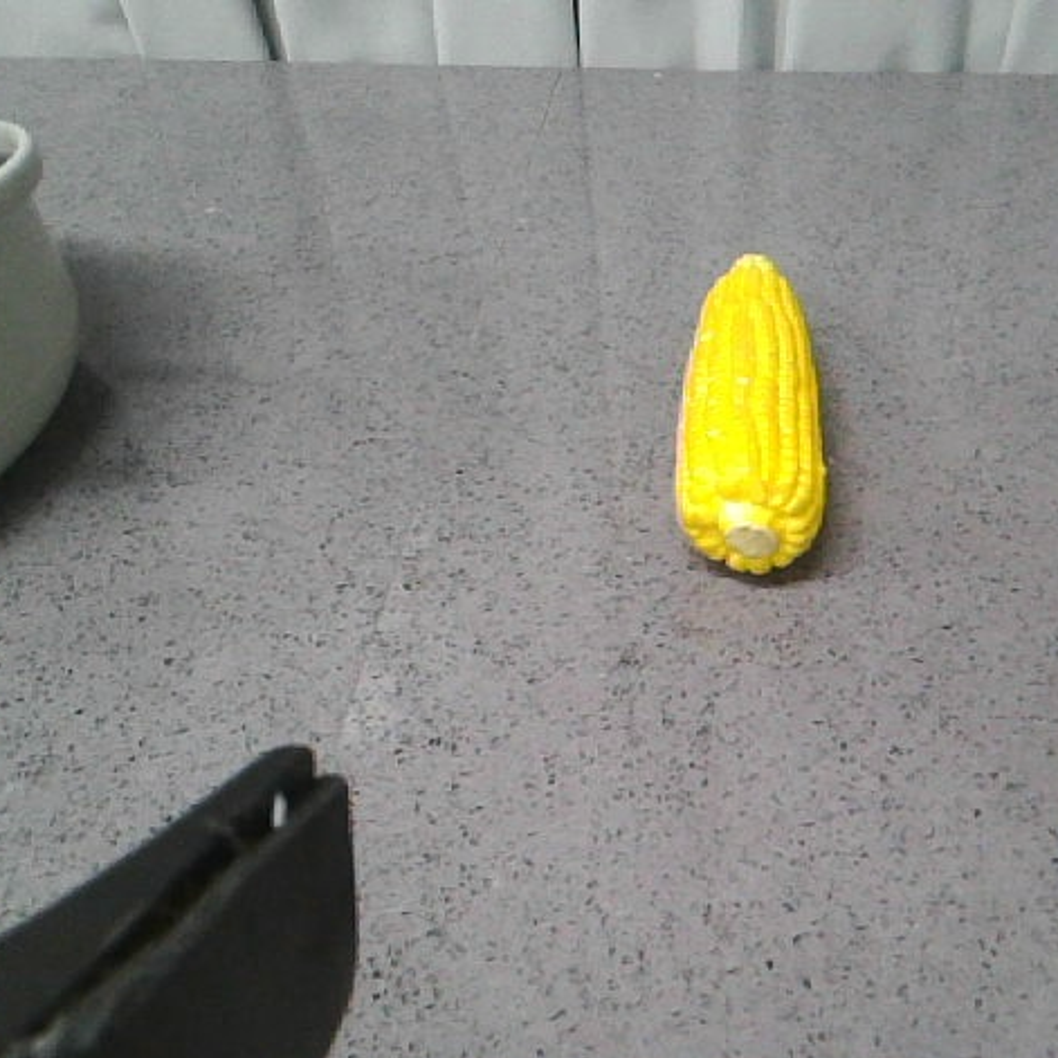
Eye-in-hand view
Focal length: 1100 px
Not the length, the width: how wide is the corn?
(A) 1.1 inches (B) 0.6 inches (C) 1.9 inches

C

